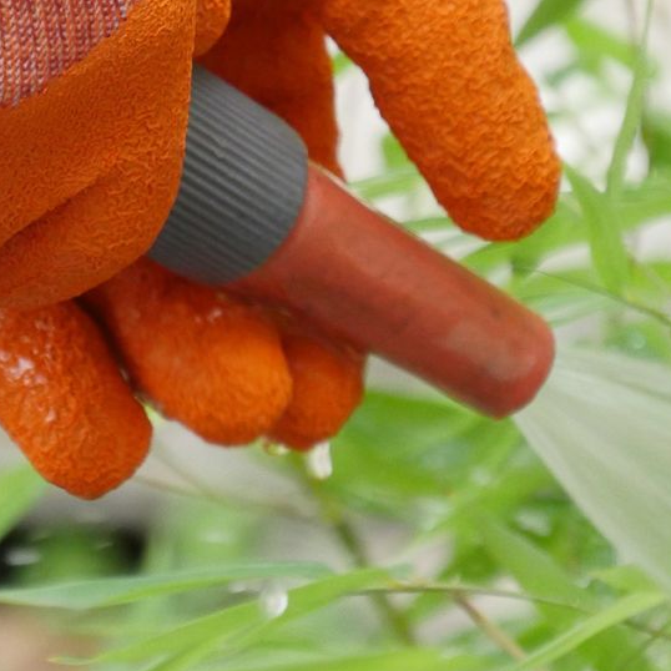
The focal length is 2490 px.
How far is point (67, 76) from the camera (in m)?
0.40
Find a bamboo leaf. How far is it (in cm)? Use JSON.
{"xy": [137, 585], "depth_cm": 49.5}
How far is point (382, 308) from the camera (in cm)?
46.3
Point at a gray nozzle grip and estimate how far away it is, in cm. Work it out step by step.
Position in the image: (233, 186)
Edges: (212, 283), (248, 97)
Size in pixels = sqrt((248 - 212)^2 + (283 - 97)^2) = 189 px
True size: about 3.4 cm
Depth = focal length * true size / size in pixels = 2490 * 3.4 / 189 = 44.8 cm
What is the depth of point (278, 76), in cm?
49.1
